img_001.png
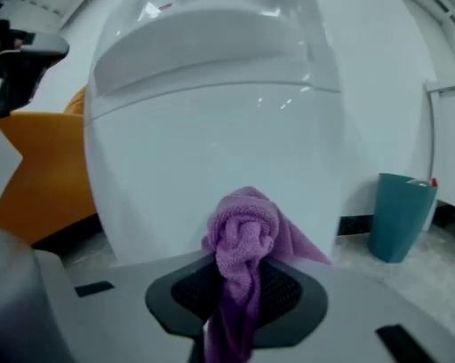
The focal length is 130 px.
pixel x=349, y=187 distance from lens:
38 cm
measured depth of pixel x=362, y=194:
37 cm
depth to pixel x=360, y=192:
37 cm
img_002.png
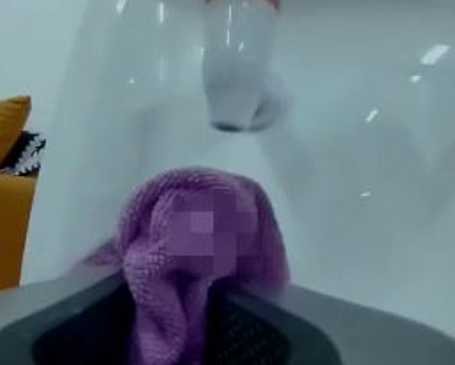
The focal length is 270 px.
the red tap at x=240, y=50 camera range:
8 cm
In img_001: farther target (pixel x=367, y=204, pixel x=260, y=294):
Pixel x=367, y=204
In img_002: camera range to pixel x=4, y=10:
86 cm
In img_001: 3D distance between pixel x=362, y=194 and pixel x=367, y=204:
6 cm
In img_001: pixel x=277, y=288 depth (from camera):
7 cm
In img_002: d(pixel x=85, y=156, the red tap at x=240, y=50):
8 cm
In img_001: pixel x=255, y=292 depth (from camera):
8 cm
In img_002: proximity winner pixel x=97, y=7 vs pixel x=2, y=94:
Pixel x=97, y=7
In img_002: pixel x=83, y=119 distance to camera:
11 cm
